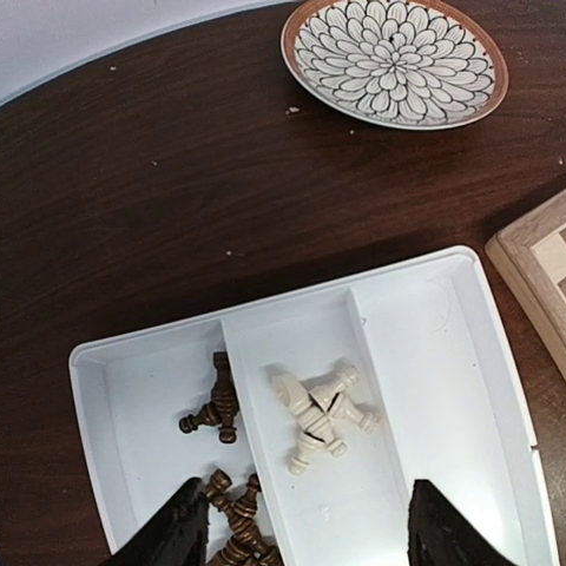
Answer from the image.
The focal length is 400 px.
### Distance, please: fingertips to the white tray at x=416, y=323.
Roughly 188 millimeters

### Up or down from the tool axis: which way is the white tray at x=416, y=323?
Down

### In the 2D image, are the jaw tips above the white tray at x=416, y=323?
No

